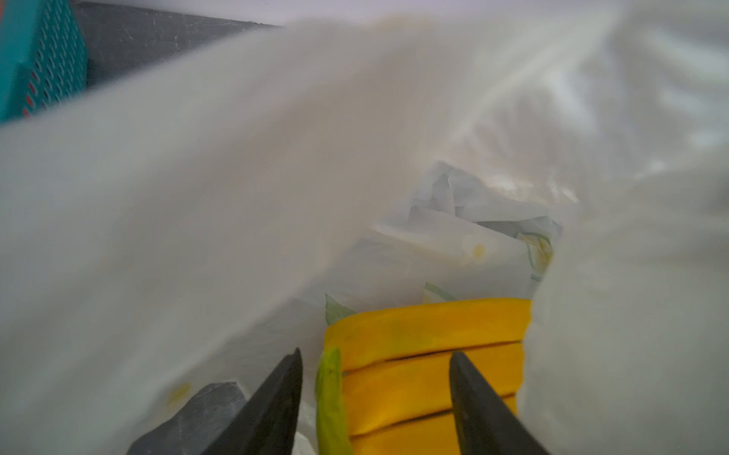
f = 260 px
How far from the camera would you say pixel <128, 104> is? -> Pixel <128, 104> sits about 255 mm away.
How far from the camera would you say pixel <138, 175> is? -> Pixel <138, 175> sits about 227 mm away.
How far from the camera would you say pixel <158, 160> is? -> Pixel <158, 160> sits about 236 mm away.
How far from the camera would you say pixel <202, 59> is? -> Pixel <202, 59> sits about 299 mm away.
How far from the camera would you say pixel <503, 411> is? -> Pixel <503, 411> sits about 66 mm away.
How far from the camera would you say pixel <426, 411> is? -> Pixel <426, 411> sits about 146 mm away.
